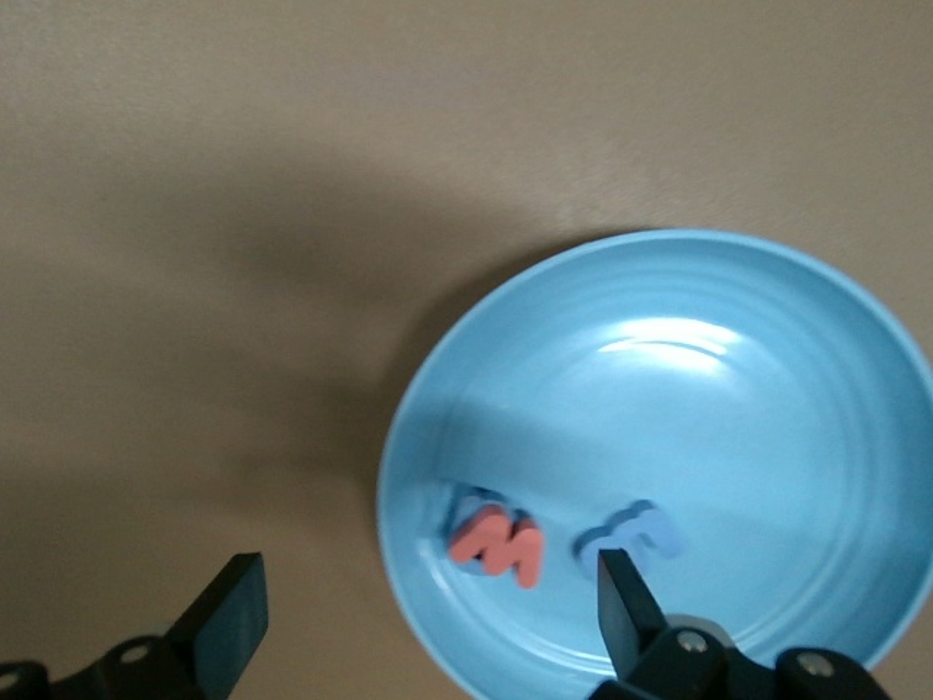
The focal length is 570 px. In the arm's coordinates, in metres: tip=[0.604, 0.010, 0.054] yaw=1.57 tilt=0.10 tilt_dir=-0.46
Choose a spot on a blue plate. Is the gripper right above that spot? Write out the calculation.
Blue plate: pixel (707, 382)
Where the gripper would land: (445, 486)
Gap right in the image: about 0.096 m
Gap up in the image: about 0.037 m
Image right, in the arm's axes = (cos(yaw), sin(yaw)) = (cos(1.57), sin(1.57)) = (0.001, 1.000)
Image up, in the arm's axes = (-sin(yaw), cos(yaw)) = (-1.000, 0.001)
Move = gap right * image right + gap up * image up = 0.096 * (0.001, 1.000) + 0.037 * (-1.000, 0.001) = (-0.037, 0.096) m
Goal = tip + move = (0.604, 0.010) + (-0.037, 0.096) = (0.567, 0.106) m
Distance to move = sqrt((-0.037)^2 + 0.096^2) = 0.103 m
Lined up (within 0.02 m)? 0.103 >= 0.02, so no
